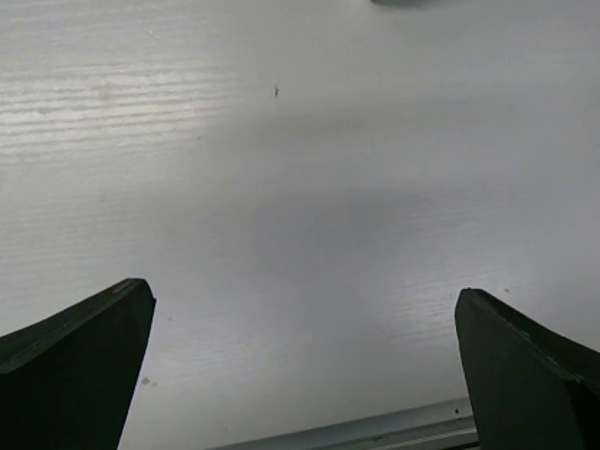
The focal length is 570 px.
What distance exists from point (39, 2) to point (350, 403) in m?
0.253

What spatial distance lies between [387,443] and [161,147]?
20.9 cm

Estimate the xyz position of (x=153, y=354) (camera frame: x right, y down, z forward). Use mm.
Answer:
(-75, 66, 292)

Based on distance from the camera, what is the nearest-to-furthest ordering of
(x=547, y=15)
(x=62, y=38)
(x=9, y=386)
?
(x=9, y=386) → (x=62, y=38) → (x=547, y=15)

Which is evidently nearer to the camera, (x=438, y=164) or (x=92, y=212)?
(x=92, y=212)

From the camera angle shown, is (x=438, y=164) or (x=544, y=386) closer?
(x=544, y=386)

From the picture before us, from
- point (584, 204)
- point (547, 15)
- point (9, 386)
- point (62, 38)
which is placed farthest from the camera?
point (584, 204)

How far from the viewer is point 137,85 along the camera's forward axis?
0.270 metres

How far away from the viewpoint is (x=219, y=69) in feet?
0.899

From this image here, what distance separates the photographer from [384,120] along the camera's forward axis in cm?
29.0

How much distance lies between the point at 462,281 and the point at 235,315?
126 mm

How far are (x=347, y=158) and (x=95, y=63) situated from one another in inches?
5.04

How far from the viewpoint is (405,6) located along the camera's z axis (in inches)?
11.11

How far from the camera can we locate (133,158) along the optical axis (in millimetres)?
275

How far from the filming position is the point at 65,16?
10.25 inches

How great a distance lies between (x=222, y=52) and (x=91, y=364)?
192 mm

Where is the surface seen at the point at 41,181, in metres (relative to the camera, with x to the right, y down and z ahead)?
(-0.122, -0.020, 0.270)

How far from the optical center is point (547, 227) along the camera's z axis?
31.4 centimetres

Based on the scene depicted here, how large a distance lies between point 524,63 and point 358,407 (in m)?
0.208

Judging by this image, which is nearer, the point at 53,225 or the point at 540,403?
the point at 540,403

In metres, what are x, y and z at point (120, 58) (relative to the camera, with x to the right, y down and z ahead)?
(-0.083, -0.078, 0.267)

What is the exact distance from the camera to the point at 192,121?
27.6 centimetres

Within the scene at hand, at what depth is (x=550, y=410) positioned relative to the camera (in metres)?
0.087
